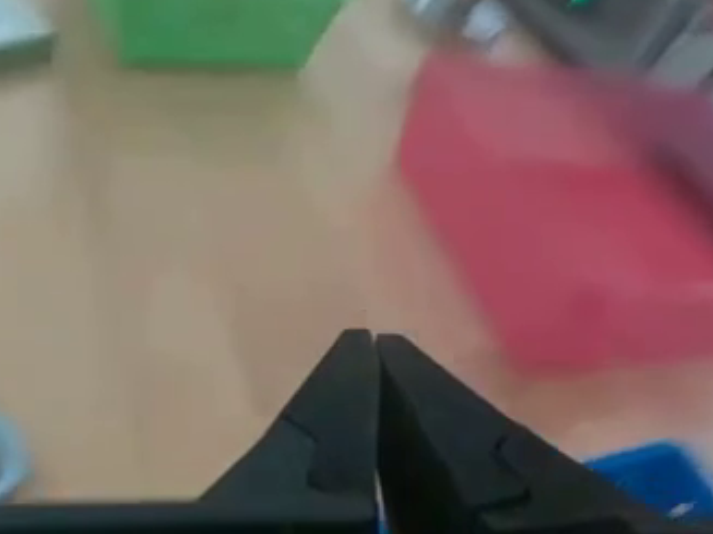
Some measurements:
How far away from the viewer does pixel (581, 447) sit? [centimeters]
Roughly 33.7 centimeters.
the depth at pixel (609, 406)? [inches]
Close to 14.3 inches.
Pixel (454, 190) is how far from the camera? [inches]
Roughly 15.1 inches from the viewpoint.
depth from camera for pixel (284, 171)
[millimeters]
Around 410 millimeters.
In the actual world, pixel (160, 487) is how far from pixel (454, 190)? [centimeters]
It comes to 21.8 centimeters.
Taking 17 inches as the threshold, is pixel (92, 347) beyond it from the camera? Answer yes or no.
No.
